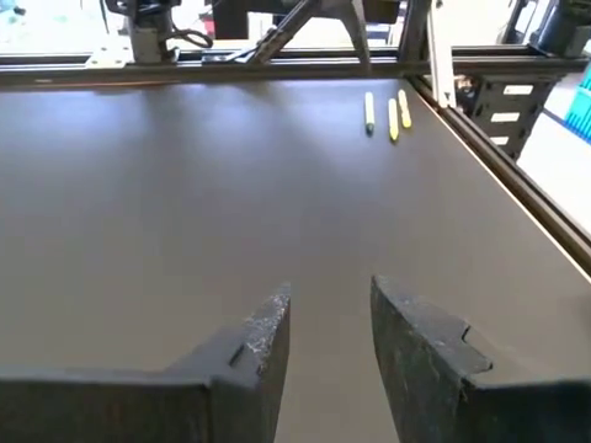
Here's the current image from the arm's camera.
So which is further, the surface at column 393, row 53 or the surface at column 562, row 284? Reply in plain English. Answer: The surface at column 393, row 53 is further away.
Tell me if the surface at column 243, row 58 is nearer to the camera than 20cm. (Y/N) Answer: N
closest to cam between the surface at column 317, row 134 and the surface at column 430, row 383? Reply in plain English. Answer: The surface at column 430, row 383 is nearer.
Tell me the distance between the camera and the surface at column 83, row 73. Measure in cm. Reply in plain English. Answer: Approximately 49.5cm.
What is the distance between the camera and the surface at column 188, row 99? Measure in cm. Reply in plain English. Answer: Close to 47.8cm.
